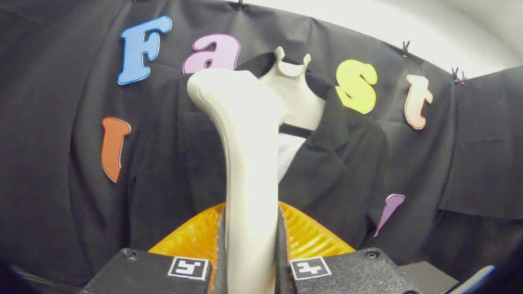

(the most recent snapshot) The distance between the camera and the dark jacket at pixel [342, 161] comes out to 29 cm.
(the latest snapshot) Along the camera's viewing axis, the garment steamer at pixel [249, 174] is 12 cm out.
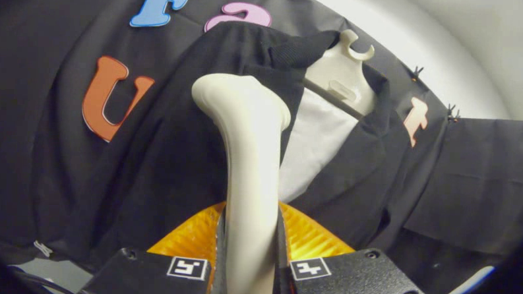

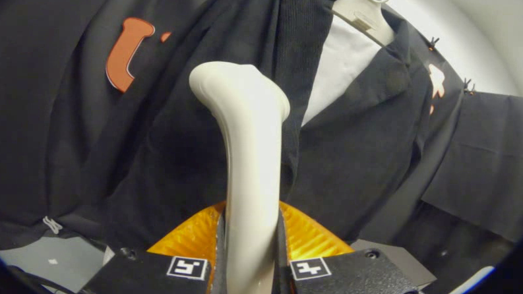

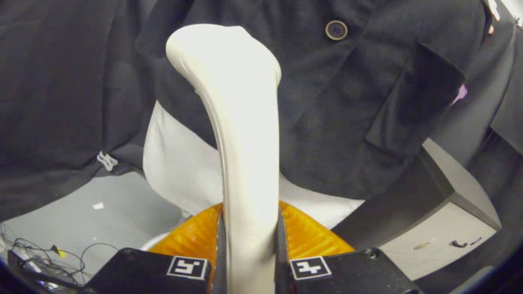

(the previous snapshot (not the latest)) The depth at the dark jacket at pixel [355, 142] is 27 cm.
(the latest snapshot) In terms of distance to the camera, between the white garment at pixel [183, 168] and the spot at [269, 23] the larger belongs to the white garment at pixel [183, 168].
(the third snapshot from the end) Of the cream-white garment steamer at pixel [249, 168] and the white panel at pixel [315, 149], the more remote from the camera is the white panel.
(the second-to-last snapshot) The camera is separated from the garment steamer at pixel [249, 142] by 12 cm.
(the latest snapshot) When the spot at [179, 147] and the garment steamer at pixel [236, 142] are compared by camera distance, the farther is the spot at [179, 147].
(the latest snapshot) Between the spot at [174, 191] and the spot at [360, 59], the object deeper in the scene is the spot at [174, 191].
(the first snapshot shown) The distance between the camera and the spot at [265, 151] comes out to 13 cm.
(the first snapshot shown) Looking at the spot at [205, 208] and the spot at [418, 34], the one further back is the spot at [418, 34].
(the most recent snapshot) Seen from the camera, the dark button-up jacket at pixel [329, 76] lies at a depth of 20 cm.
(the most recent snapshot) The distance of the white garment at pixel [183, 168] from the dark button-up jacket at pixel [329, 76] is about 24 cm.
